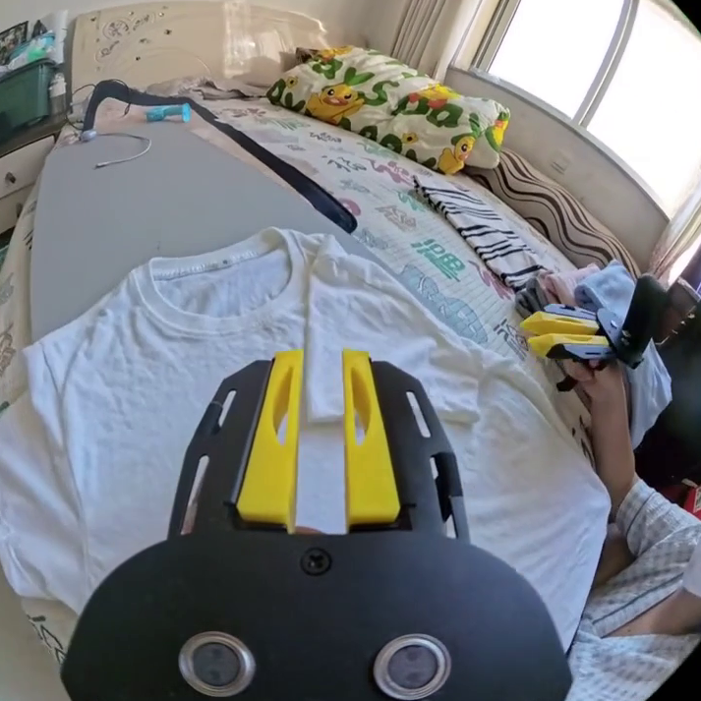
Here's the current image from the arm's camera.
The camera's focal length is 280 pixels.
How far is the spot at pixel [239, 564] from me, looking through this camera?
About 4 centimetres.

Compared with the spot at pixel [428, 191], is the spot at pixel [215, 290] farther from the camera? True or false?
False.

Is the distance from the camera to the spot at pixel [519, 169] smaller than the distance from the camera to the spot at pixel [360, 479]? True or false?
False.

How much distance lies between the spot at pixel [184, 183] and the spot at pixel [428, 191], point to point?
About 58 centimetres.

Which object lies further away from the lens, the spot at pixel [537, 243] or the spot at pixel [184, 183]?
The spot at pixel [537, 243].

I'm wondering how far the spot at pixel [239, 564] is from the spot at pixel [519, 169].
About 167 centimetres.

